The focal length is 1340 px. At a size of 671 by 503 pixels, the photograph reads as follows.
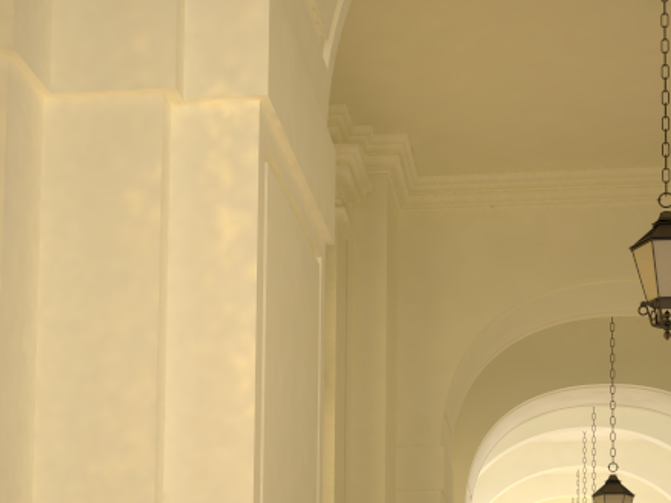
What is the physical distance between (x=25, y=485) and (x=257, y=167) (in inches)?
50.8

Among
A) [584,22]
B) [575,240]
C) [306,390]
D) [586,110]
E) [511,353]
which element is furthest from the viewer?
[511,353]

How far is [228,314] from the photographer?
14.7 feet

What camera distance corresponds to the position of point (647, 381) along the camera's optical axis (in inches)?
677

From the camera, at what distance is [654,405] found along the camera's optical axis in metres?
18.0

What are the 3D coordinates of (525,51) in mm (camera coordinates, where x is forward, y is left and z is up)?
(11044, -1473, 1501)

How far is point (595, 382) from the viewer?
1729 centimetres

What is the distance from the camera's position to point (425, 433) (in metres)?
12.9

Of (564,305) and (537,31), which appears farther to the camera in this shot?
(564,305)

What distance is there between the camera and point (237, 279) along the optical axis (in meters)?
4.51

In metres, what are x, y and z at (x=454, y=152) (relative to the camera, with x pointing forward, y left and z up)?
(12.89, -1.10, 0.88)

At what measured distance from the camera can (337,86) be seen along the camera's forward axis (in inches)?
460

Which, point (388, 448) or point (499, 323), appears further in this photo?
point (499, 323)

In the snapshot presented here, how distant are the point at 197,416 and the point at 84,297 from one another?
1.73 feet

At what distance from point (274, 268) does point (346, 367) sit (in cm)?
719

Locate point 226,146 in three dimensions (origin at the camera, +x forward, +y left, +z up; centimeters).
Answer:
(466, 36, 33)

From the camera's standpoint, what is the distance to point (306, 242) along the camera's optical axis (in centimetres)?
551

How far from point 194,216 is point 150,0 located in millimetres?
699

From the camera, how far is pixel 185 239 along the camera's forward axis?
4.58 m

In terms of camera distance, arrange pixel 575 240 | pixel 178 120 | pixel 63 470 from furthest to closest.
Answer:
pixel 575 240
pixel 178 120
pixel 63 470

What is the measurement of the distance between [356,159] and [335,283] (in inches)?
42.1

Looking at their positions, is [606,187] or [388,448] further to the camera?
[606,187]

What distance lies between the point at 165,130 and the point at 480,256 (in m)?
8.92
